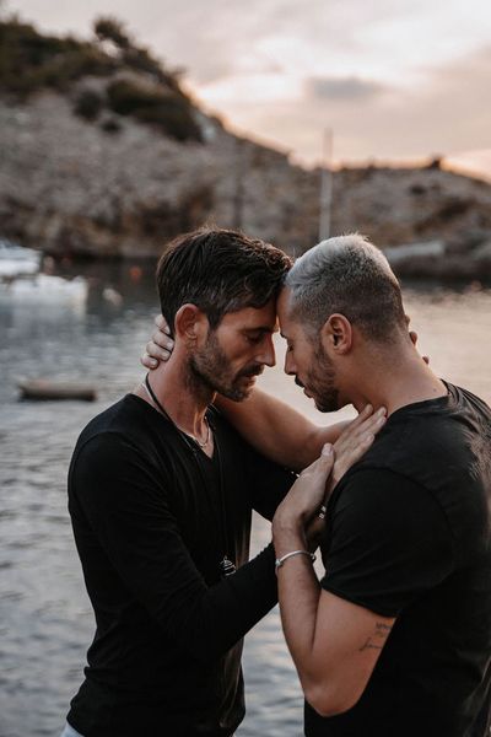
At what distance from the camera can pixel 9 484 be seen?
13.1 metres

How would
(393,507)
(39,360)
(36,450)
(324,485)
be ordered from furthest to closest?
(39,360)
(36,450)
(324,485)
(393,507)

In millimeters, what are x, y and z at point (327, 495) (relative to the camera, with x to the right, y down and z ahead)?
(216, 336, 2881)

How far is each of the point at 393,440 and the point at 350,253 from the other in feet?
1.68

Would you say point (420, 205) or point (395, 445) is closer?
point (395, 445)

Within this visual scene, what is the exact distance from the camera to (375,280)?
2.73 m

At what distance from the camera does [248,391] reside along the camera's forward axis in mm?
3297

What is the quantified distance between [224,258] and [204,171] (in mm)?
70278

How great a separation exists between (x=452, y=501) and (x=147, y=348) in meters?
1.26

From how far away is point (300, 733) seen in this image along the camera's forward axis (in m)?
6.91

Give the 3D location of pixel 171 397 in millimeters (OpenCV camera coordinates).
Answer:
(-218, 85, 3195)

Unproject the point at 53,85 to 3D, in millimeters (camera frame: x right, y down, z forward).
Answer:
(-13439, -19794, 76125)

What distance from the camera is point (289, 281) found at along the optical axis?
9.62ft

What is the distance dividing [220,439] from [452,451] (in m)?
0.99

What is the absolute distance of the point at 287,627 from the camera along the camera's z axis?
2586 mm

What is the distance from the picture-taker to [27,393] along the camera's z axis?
765 inches

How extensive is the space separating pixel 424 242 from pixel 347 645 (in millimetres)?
72582

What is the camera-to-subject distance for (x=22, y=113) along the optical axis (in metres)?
73.7

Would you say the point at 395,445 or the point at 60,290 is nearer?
the point at 395,445

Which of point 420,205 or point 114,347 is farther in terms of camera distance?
point 420,205

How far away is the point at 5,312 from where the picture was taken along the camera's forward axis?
121ft

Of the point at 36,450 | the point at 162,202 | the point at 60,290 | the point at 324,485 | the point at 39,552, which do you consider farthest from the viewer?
the point at 162,202

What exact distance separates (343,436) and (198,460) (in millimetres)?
475
